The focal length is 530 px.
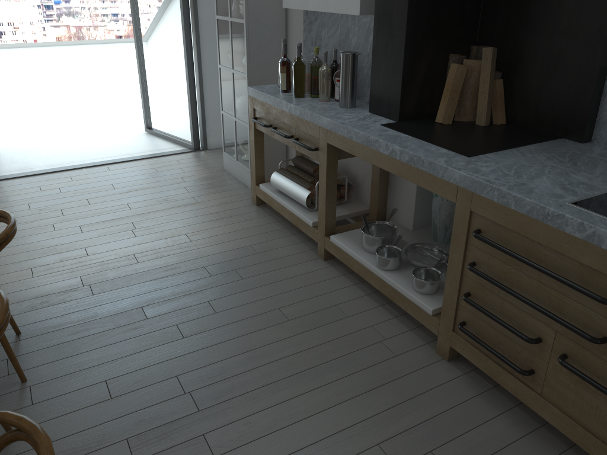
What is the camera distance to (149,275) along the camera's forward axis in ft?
10.9

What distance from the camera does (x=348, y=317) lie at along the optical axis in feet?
9.56

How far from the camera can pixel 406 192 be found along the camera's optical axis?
3.39 meters

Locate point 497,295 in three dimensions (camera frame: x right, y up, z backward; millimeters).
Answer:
(821, -354, -2223)

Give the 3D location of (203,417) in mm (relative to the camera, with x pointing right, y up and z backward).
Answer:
(-427, -879, -2246)

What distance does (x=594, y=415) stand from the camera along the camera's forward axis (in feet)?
6.31

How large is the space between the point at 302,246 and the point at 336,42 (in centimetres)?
146

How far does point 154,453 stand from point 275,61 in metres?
3.20

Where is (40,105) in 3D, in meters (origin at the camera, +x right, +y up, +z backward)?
(-3.86, 1.55, -7.69)

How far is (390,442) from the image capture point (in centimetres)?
213

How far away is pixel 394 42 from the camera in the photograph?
2.93 m

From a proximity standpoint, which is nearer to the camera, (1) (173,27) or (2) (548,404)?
(2) (548,404)

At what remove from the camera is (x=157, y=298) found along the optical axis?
3.08 meters

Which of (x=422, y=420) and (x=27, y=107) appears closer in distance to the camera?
(x=422, y=420)

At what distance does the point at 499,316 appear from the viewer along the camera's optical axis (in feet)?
7.34

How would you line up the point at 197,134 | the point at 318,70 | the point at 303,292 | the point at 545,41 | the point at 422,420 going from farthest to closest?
the point at 197,134, the point at 318,70, the point at 303,292, the point at 545,41, the point at 422,420

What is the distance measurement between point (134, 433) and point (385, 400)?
1.08 metres

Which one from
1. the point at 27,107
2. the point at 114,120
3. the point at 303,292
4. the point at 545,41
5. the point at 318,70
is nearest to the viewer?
the point at 545,41

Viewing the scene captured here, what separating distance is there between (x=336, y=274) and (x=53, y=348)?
165cm

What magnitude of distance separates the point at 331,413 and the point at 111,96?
7.32 meters

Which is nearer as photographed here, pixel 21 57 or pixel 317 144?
pixel 317 144

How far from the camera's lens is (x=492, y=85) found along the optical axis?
293cm

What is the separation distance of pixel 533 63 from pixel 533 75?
0.21 feet
